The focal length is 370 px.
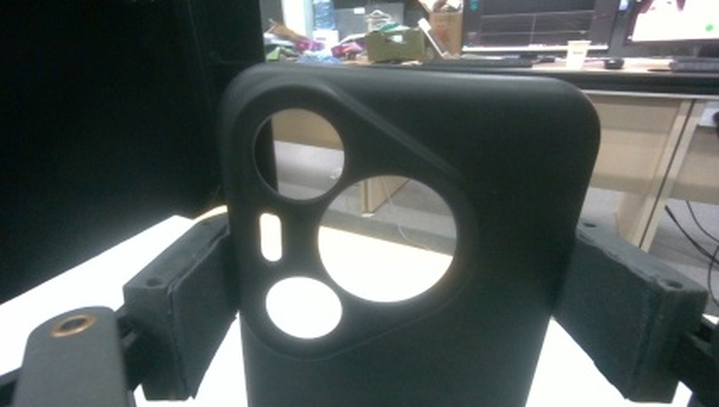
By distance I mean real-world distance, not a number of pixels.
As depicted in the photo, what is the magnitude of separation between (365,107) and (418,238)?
1.639 m

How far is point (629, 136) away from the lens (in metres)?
1.292

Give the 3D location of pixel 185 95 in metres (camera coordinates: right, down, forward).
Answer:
(-0.682, -0.424, 1.443)

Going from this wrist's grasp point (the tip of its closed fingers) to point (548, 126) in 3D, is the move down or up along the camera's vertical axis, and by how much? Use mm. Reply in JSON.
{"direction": "up", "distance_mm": 22}

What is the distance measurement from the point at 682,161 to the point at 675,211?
25.01 inches

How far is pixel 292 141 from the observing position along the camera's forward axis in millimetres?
1984

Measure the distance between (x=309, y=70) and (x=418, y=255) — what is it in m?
0.439

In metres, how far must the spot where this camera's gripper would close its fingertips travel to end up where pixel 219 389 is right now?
0.270

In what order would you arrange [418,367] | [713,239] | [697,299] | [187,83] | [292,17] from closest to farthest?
1. [697,299]
2. [418,367]
3. [187,83]
4. [713,239]
5. [292,17]

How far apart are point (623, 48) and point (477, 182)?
6.111 feet

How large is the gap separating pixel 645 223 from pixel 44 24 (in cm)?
211.2

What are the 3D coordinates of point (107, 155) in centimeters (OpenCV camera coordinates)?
(-85.6, -16.5, 124.6)

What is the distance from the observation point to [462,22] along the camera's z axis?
5.457ft

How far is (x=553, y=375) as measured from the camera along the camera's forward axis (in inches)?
11.81

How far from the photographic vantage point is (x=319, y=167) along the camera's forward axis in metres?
2.470

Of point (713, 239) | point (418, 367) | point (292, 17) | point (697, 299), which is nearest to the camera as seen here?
point (697, 299)

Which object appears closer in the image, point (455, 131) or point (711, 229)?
point (455, 131)

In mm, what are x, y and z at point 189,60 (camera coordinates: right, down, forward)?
(-616, -519, 1327)

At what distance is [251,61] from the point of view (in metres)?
1.327

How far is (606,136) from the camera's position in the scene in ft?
4.348

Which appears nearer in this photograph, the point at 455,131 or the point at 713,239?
the point at 455,131

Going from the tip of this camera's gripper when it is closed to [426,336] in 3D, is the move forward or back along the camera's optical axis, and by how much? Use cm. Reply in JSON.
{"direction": "back", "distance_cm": 3.1}

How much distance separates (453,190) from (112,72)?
150.1 centimetres

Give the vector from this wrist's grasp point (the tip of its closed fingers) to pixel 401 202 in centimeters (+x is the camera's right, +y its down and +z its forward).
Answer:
(21.7, -1.1, 187.9)

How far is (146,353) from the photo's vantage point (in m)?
0.064

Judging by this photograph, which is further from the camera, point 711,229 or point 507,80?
point 711,229

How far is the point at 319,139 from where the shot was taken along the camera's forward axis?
1.898m
